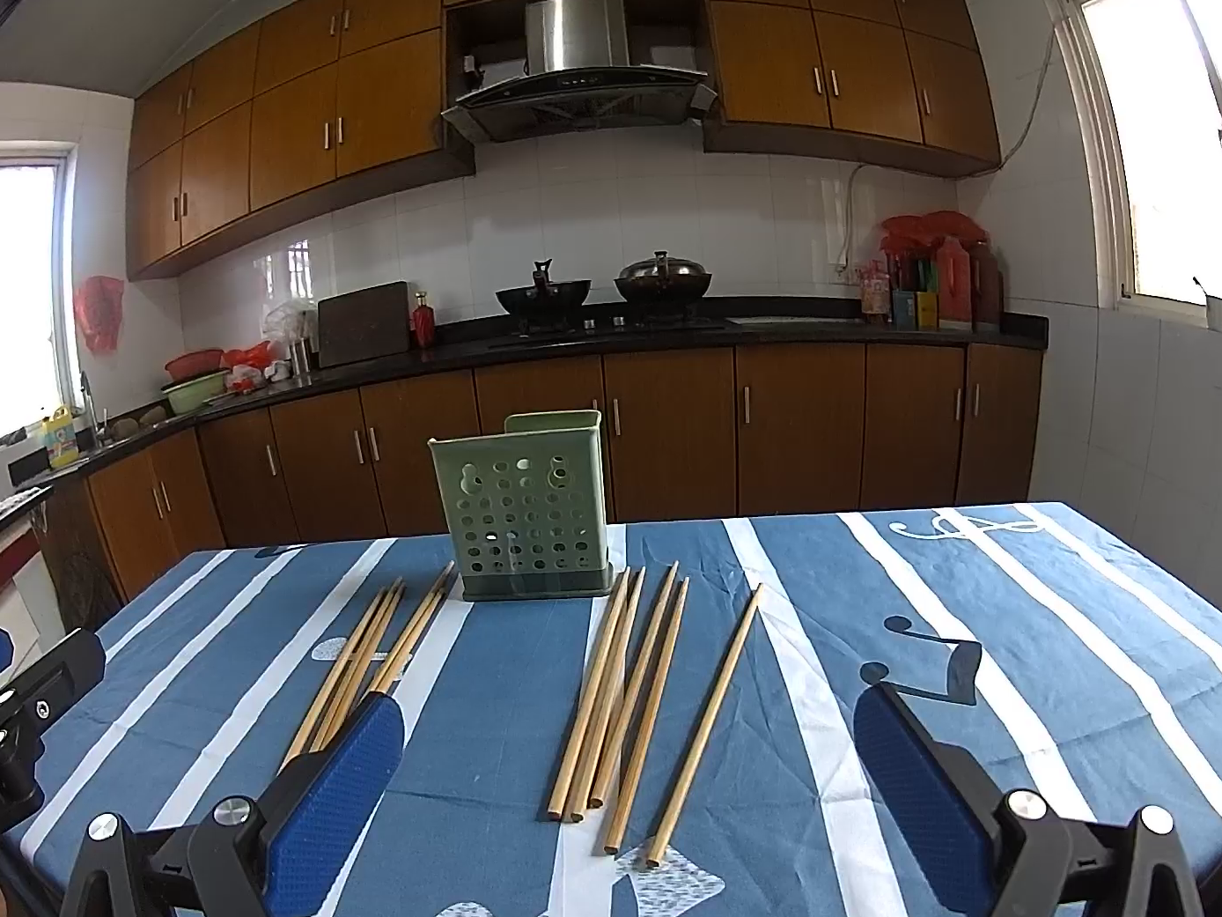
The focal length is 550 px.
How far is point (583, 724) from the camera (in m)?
0.31
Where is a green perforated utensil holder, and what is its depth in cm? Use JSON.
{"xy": [521, 495], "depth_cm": 42.0}
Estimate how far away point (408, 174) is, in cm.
155.8
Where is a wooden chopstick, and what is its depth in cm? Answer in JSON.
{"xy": [746, 623], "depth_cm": 39.9}
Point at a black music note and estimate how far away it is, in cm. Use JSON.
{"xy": [966, 658], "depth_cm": 33.2}
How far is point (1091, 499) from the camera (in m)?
1.32
